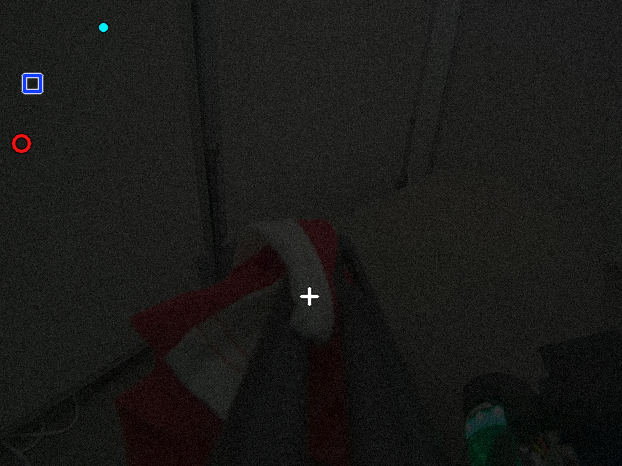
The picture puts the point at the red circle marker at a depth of 0.47 metres.
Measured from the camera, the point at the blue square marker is 0.46 metres away.
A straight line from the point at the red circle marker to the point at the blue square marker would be 0.09 metres long.
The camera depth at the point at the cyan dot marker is 0.50 metres.
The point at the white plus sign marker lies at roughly 0.07 metres from the camera.
